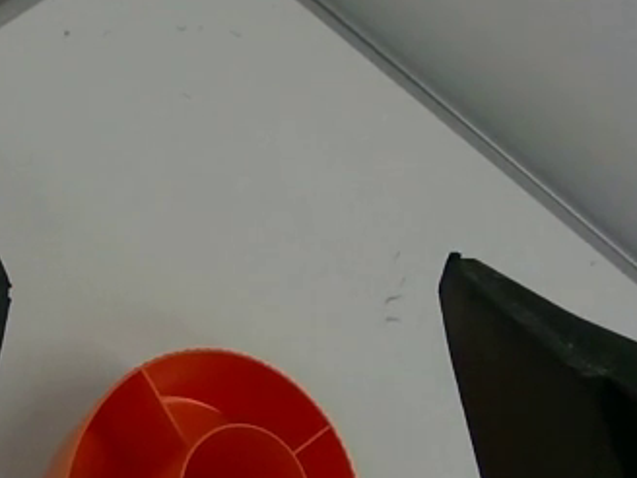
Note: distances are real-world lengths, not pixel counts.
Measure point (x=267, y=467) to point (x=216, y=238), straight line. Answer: 8.0 in
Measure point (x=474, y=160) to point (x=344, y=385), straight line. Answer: 11.1 in
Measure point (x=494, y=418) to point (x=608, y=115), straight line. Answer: 27.0 in
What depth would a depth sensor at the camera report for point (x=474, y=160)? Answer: 27.9 in
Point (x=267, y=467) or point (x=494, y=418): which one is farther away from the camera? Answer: point (x=267, y=467)
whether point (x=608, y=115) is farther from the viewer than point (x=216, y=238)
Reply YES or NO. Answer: YES
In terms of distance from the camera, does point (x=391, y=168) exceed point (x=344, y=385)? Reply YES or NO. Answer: YES
